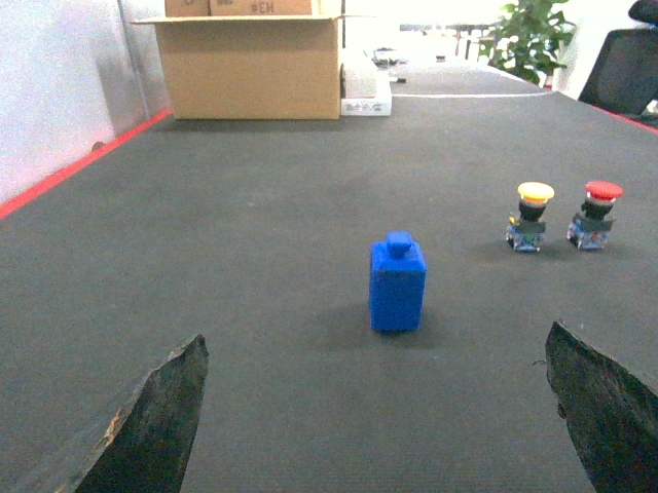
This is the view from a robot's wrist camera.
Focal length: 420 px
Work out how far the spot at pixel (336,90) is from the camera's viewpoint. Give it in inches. 42.7 inches.
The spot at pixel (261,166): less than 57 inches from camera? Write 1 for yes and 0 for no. 1
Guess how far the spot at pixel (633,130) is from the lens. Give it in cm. Roughly 102.2 centimeters.
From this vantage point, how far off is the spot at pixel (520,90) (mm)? The camera is 1498 millimeters from the spot at pixel (520,90).
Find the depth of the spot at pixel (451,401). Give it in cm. That's 32.9 centimeters.
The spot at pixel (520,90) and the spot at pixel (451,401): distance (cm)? It's about 148.7 centimeters.
